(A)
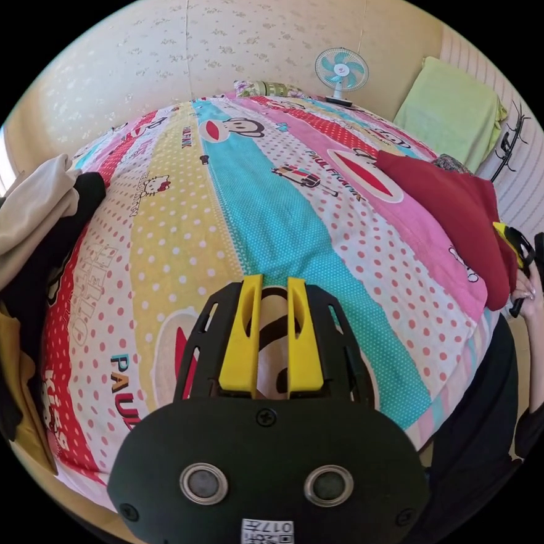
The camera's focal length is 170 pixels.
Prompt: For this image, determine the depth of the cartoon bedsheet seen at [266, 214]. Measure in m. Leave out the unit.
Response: 0.212

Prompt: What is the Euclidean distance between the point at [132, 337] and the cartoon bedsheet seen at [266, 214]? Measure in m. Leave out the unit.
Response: 0.200

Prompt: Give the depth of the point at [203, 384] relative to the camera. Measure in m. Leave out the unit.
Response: 0.057

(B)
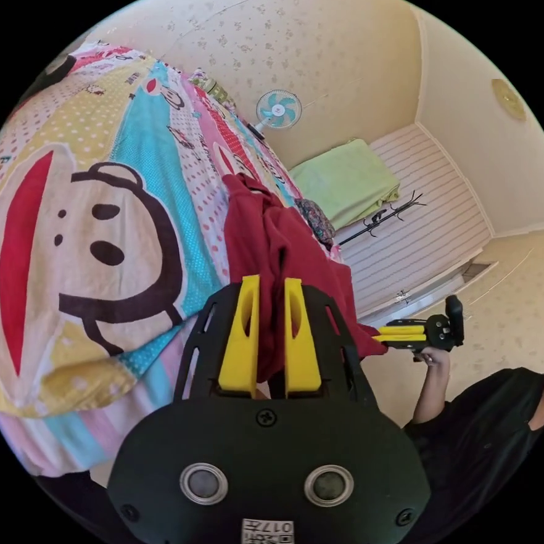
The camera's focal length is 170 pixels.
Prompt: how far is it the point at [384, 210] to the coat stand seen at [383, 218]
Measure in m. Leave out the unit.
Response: 0.109

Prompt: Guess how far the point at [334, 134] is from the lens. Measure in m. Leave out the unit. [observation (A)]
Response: 0.441

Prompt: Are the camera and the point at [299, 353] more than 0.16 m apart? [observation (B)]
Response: No

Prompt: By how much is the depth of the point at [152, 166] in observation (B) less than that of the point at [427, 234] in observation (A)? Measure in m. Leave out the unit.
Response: 0.048

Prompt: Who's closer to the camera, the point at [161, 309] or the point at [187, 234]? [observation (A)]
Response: point at [161, 309]

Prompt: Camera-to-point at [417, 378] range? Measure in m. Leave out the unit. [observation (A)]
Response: 0.112

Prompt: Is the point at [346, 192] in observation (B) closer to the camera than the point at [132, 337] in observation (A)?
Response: No

